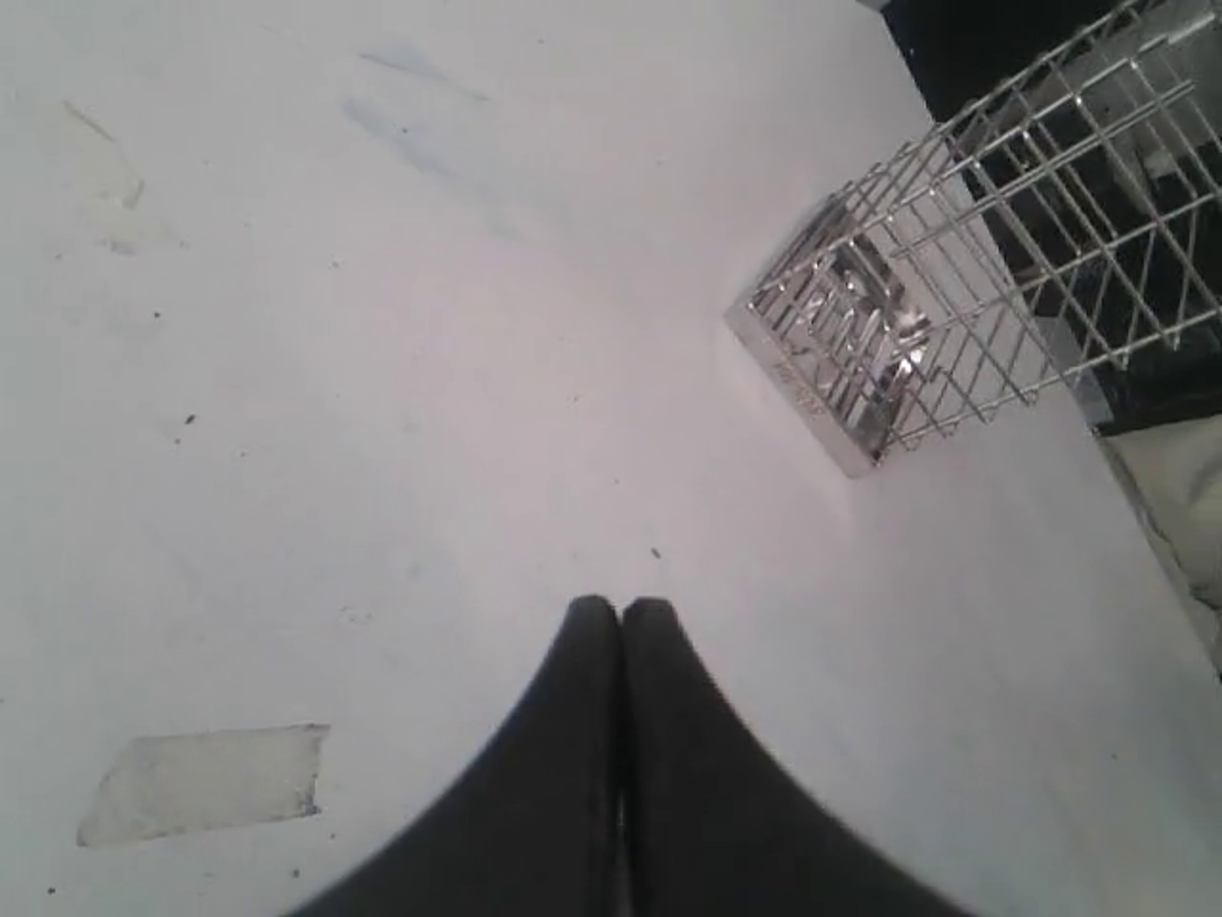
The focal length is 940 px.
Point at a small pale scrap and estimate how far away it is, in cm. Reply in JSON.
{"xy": [172, 784], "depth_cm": 20.1}
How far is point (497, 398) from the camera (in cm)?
31.2
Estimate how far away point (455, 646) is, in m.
0.261
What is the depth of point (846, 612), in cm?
38.9
